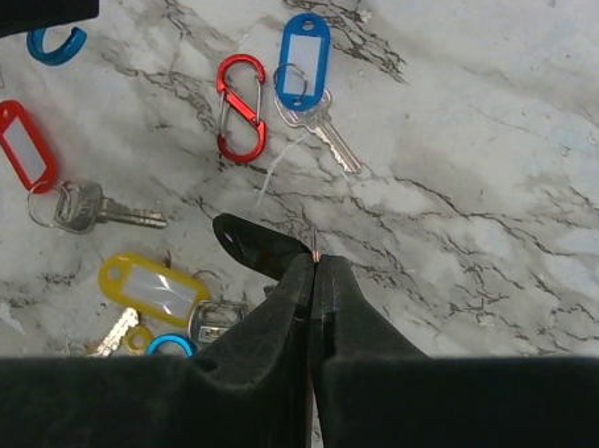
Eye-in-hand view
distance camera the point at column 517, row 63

Relative to the camera, the point at column 517, row 63 sits at a depth of 23.1 centimeters.

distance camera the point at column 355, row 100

Relative to the camera, the point at column 355, row 100 sits at a depth of 23.8 centimeters.

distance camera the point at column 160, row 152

Relative to the camera, the point at column 160, row 152 sits at a depth of 24.7 centimeters.

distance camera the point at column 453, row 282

Relative to the camera, the point at column 453, row 282 sits at a depth of 22.4 centimeters.

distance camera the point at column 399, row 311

Relative to the camera, the point at column 399, row 311 sits at a depth of 22.6 centimeters.

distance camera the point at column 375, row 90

Relative to the camera, the point at column 375, row 90 sits at a depth of 23.8 centimeters.

